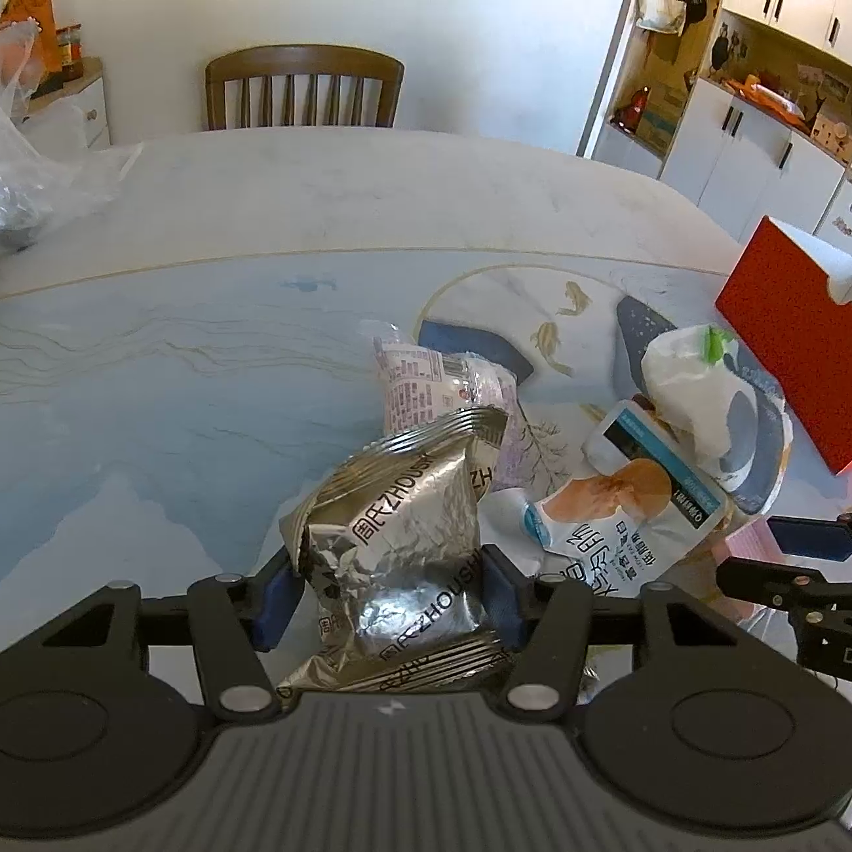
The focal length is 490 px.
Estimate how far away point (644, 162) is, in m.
2.25
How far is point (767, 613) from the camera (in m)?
0.19
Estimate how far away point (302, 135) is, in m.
0.48
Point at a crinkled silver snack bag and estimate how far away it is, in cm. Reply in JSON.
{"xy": [386, 542], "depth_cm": 13.1}
